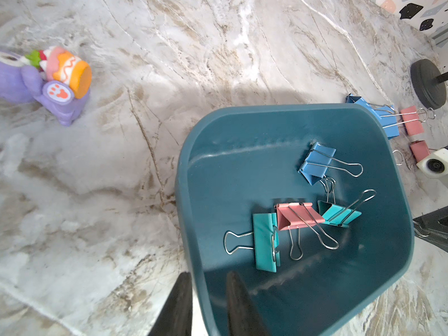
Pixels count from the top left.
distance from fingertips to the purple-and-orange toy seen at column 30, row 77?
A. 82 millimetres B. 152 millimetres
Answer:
B. 152 millimetres
